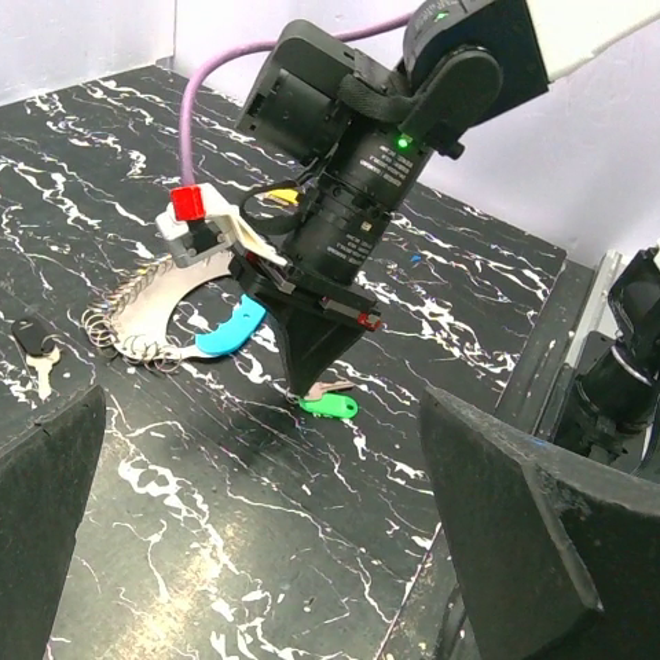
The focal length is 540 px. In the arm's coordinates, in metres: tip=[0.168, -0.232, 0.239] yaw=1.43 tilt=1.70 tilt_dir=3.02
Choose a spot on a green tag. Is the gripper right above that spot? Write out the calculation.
Green tag: at (340, 406)
Going straight down, the gripper lands at: (194, 656)
Gap right in the picture ≈ 0.099 m
Gap up in the picture ≈ 0.186 m
Picture right, in the arm's axes = (cos(yaw), sin(yaw)) = (cos(1.43), sin(1.43)) = (0.140, 0.990)
Picture up, in the arm's axes = (-sin(yaw), cos(yaw)) = (-0.990, 0.140)
Move = gap right · picture right + gap up · picture up = 0.099 · (0.140, 0.990) + 0.186 · (-0.990, 0.140) = (-0.170, 0.124) m
Target = tip + move = (0.168, -0.232) + (-0.170, 0.124) = (-0.002, -0.108) m
Length of the move = √((-0.170)² + 0.124²) = 0.210 m
Lined up (within 0.02 m)? 0.210 ≥ 0.02, so no
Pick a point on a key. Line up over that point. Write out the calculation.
Key: at (40, 363)
Going straight down, the gripper lands at: (194, 656)
Gap right in the picture ≈ -0.141 m
Gap up in the picture ≈ 0.195 m
Picture right, in the arm's axes = (cos(yaw), sin(yaw)) = (cos(1.43), sin(1.43)) = (0.140, 0.990)
Picture up, in the arm's axes = (-sin(yaw), cos(yaw)) = (-0.990, 0.140)
Move = gap right · picture right + gap up · picture up = -0.141 · (0.140, 0.990) + 0.195 · (-0.990, 0.140) = (-0.213, -0.112) m
Target = tip + move = (0.168, -0.232) + (-0.213, -0.112) = (-0.045, -0.344) m
Length of the move = √((-0.213)² + (-0.112)²) = 0.241 m
Lined up before the move (within 0.02 m)? 0.241 ≥ 0.02, so no
